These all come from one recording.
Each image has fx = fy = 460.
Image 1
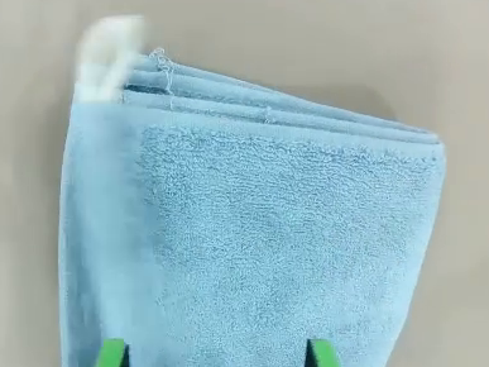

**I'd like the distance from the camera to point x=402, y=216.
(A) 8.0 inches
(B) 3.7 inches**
(A) 8.0 inches

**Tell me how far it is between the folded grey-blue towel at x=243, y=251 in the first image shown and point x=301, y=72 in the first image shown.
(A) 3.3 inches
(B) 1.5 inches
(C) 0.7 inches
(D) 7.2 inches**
(A) 3.3 inches

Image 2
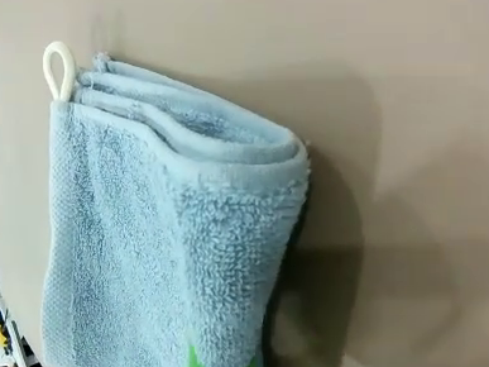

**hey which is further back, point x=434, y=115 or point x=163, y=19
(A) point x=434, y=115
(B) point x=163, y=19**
(B) point x=163, y=19

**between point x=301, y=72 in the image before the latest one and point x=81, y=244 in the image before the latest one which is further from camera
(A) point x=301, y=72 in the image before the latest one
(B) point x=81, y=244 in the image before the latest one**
(A) point x=301, y=72 in the image before the latest one

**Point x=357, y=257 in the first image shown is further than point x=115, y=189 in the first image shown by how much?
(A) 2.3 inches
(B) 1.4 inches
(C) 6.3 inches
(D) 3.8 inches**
(B) 1.4 inches

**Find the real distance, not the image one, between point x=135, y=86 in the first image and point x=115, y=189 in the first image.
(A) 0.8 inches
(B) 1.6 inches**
(B) 1.6 inches

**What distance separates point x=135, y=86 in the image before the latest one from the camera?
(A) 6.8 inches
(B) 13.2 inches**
(A) 6.8 inches

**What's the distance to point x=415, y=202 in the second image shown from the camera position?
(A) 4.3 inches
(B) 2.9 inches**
(A) 4.3 inches

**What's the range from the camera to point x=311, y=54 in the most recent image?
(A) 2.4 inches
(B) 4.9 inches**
(B) 4.9 inches

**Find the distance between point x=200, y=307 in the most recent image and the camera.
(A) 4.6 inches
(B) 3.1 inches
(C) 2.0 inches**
(A) 4.6 inches

